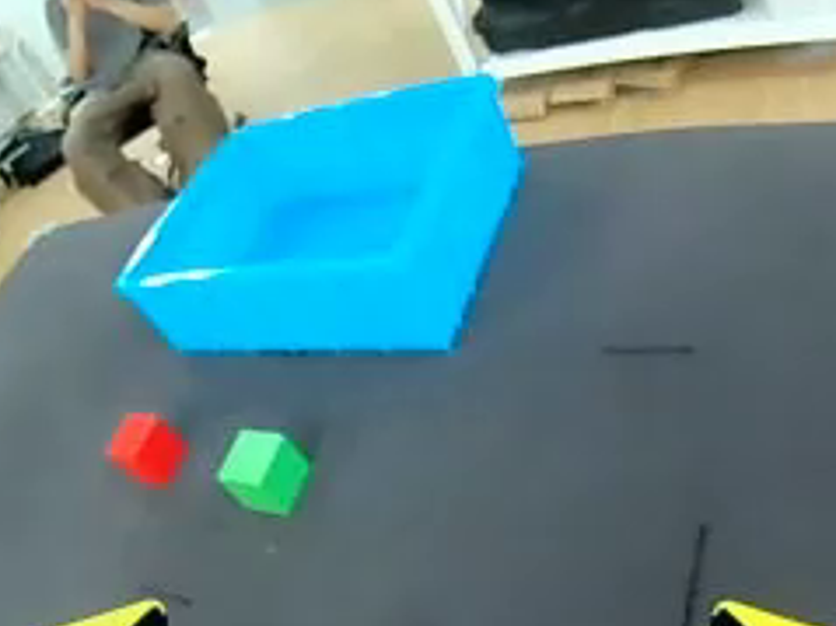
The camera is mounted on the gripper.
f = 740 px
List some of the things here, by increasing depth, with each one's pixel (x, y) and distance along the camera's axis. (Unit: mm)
green cube: [264, 470], 348 mm
red cube: [148, 449], 404 mm
blue plastic bin: [362, 225], 504 mm
cardboard box: [596, 85], 1842 mm

